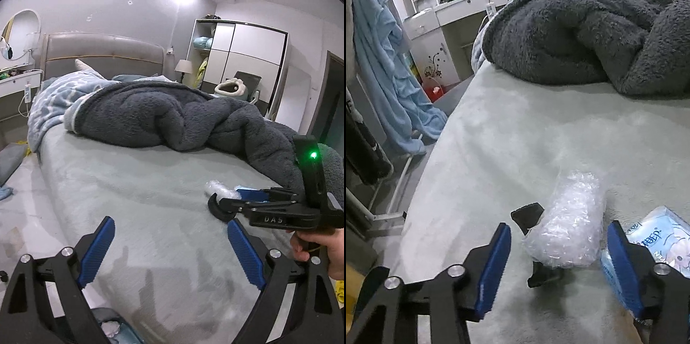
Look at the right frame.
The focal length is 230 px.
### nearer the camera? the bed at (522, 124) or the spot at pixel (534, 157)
The spot at pixel (534, 157)

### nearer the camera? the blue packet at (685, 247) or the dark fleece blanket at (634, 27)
The blue packet

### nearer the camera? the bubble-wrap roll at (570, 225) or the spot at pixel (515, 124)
The bubble-wrap roll at (570, 225)

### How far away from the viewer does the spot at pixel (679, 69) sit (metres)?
0.190 metres

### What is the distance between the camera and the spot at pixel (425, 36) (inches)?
50.4 inches

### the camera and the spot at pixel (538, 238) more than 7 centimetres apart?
Yes

